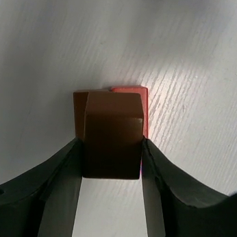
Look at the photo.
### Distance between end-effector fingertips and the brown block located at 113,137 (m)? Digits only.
0.012

